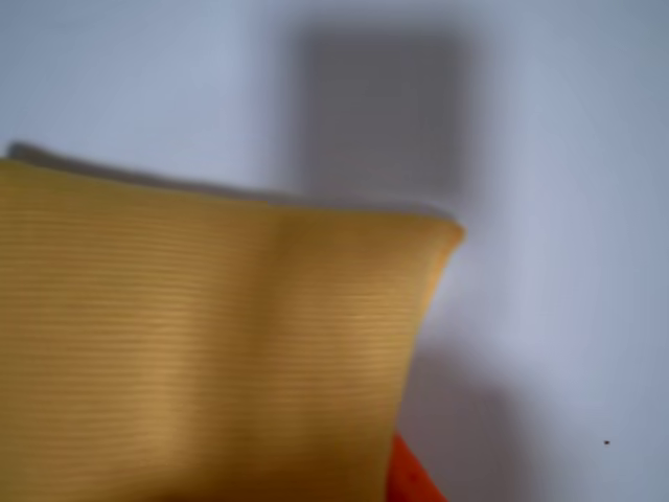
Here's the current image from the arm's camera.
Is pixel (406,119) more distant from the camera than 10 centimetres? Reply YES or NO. NO
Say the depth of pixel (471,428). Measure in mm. Approximately 88 millimetres.
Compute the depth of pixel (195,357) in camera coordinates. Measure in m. Roughly 0.066 metres.
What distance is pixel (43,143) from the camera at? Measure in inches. Approximately 2.9 inches.
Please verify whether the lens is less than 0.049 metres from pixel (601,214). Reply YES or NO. NO
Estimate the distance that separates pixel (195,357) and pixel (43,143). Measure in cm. 5.3 centimetres or so.
